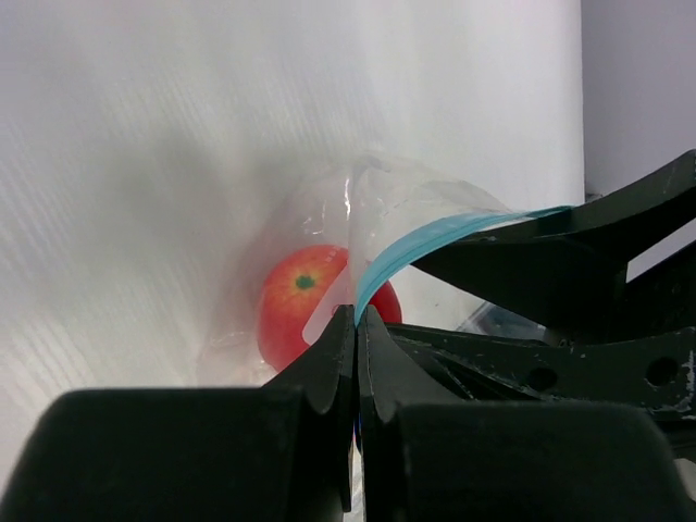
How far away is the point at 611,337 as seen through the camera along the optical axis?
15.6 cm

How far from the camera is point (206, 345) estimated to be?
23.6 cm

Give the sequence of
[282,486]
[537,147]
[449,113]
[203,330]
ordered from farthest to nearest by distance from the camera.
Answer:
[537,147]
[449,113]
[203,330]
[282,486]

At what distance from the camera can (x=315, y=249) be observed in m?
0.26

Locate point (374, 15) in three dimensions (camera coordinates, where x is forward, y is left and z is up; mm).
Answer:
(274, -14, 160)

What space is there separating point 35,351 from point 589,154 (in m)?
0.62

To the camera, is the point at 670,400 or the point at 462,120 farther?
the point at 462,120

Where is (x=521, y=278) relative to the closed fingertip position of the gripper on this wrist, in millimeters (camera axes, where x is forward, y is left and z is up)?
(36, -72, 12)

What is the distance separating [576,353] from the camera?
12.1 cm

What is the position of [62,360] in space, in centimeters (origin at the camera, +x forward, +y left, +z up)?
(19.0, 13.2, -4.5)

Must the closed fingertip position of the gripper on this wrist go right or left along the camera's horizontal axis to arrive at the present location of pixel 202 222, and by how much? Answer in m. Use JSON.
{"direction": "left", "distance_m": 0.080}

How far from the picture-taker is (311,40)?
24.7cm

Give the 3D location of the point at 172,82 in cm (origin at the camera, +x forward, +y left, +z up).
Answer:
(20.1, 8.6, 8.6)

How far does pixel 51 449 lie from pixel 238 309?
218 mm

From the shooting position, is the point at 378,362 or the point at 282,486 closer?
the point at 282,486

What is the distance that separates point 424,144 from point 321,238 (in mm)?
119

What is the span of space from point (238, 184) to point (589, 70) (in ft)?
1.60

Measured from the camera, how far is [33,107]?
6.62 inches

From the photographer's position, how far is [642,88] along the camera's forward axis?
1.619 ft

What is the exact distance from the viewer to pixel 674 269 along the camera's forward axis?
14.2cm

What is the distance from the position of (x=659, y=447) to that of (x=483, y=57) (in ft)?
1.28

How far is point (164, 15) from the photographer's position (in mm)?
194

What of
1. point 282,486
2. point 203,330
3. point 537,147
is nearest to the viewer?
point 282,486

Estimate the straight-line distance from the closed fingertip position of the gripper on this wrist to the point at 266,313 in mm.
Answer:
99

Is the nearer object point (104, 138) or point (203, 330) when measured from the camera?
point (104, 138)

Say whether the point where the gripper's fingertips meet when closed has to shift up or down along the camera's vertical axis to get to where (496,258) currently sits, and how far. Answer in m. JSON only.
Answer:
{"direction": "up", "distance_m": 0.021}

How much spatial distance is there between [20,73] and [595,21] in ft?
1.84
